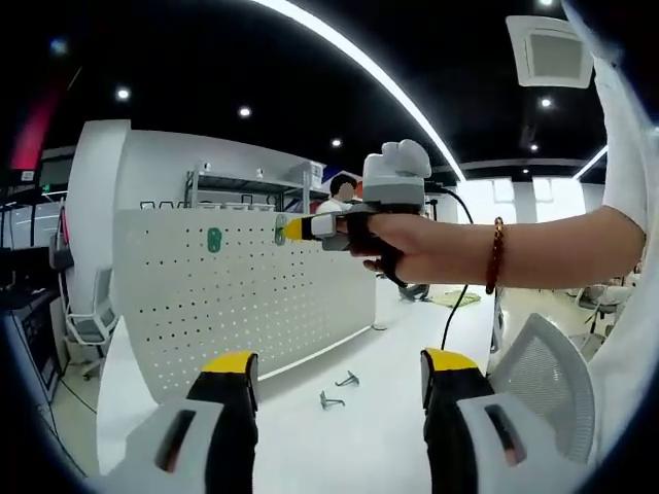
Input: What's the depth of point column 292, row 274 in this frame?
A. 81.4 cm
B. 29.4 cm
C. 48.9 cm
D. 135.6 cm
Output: C
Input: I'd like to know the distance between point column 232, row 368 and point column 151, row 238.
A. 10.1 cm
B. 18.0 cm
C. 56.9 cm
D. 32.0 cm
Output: D
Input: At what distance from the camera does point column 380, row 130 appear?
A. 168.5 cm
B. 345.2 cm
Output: B
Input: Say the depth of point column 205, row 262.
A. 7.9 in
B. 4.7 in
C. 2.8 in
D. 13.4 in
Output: D
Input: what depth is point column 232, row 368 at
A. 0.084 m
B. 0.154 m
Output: A
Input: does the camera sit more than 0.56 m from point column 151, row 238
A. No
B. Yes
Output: A
